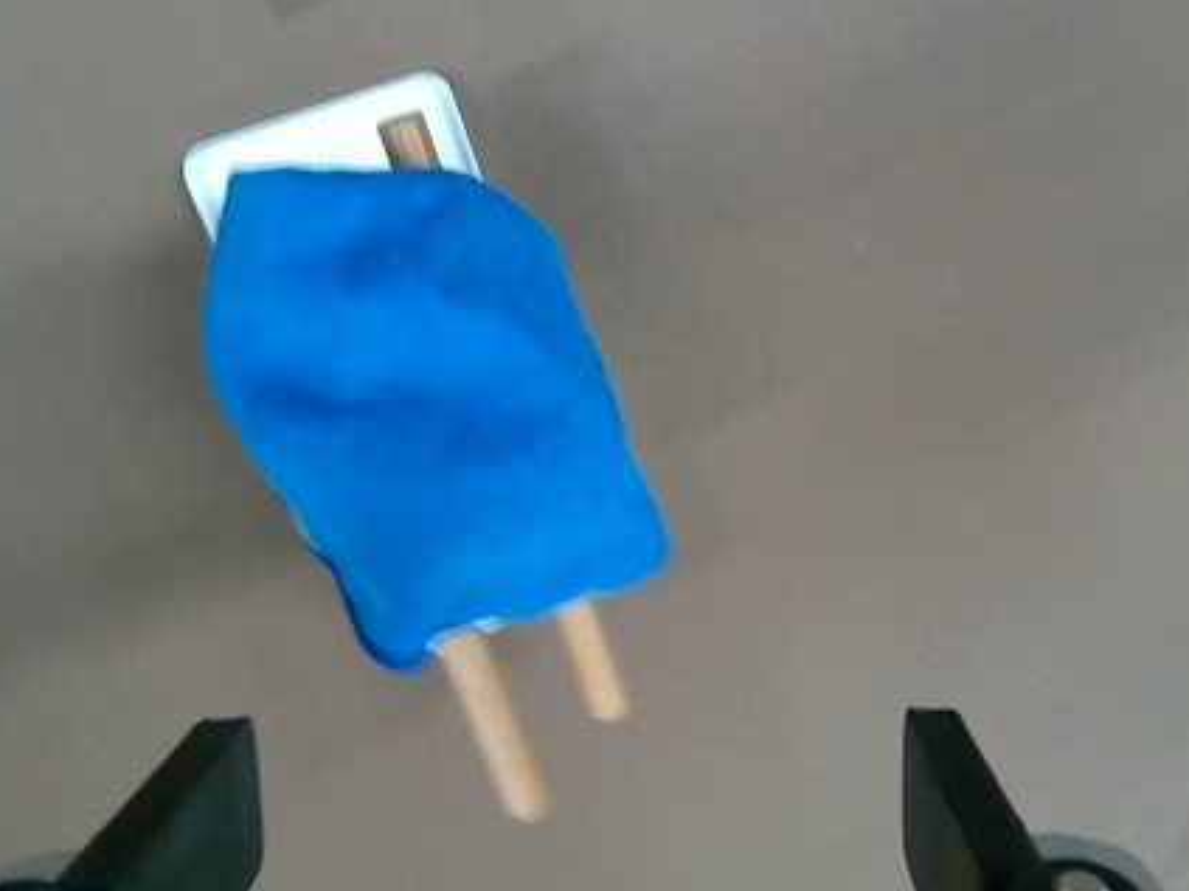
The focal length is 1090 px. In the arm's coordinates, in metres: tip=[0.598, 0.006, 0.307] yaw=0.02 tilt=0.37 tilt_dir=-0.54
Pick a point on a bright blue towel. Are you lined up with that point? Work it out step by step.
Bright blue towel: pixel (406, 366)
Where the gripper would land: (442, 391)
Offset right in the picture ≈ -0.010 m
Offset up in the picture ≈ 0.008 m
Picture right, in the arm's axes = (cos(yaw), sin(yaw)) = (cos(0.02), sin(0.02)) = (1.000, 0.020)
Picture up, in the arm's axes = (-sin(yaw), cos(yaw)) = (-0.020, 1.000)
Move = offset right · picture right + offset up · picture up = -0.010 · (1.000, 0.020) + 0.008 · (-0.020, 1.000) = (-0.010, 0.008) m
Goal = tip + move = (0.598, 0.006) + (-0.010, 0.008) = (0.588, 0.014) m
Distance to move = √((-0.010)² + 0.008²) = 0.013 m
Lined up (within 0.02 m)? 0.013 < 0.02, so yes
